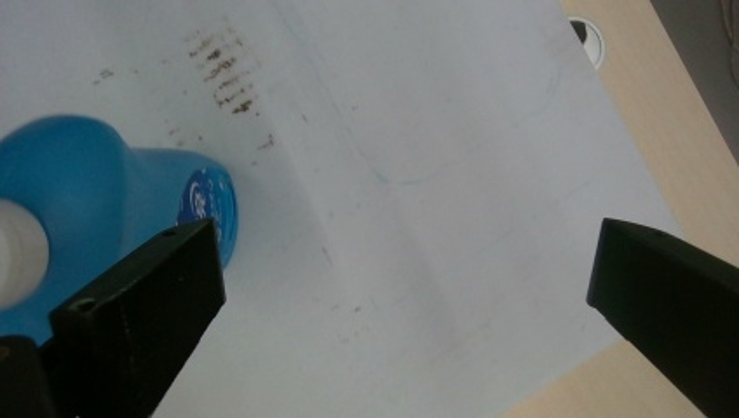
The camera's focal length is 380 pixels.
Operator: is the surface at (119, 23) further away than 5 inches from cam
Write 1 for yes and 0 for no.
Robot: 1
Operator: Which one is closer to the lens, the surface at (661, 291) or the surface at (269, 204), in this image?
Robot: surface at (661, 291)
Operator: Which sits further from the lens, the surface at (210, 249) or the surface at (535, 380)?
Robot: surface at (535, 380)
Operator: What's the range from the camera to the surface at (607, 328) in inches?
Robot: 12.1
